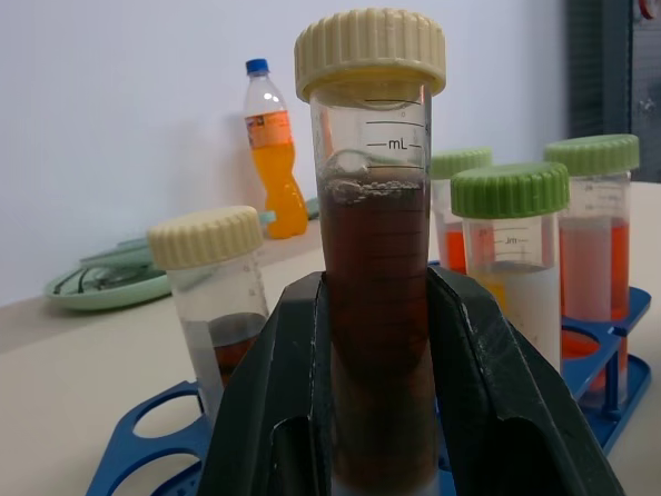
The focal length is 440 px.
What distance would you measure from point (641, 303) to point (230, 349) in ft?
0.58

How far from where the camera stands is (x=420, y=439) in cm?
9.6

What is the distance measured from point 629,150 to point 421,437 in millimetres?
144

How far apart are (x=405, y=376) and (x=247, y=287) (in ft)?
0.21

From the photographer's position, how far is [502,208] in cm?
12.5

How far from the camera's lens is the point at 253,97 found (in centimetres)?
60.5

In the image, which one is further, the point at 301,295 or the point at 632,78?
the point at 632,78

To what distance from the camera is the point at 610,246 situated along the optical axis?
0.18 metres

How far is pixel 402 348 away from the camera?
9.1 cm

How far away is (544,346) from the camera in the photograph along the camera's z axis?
134mm

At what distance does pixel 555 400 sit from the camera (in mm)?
60

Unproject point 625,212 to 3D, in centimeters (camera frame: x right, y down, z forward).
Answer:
(12.1, -1.4, 17.7)

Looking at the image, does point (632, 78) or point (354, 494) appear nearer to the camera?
point (354, 494)

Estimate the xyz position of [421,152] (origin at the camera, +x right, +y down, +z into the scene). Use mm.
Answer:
(19, -20, 91)

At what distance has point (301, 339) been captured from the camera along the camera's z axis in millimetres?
70

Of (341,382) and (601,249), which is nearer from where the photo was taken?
(341,382)

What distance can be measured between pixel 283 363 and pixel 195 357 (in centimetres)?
9.2

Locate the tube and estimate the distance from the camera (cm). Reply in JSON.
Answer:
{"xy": [374, 311], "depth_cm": 9.0}
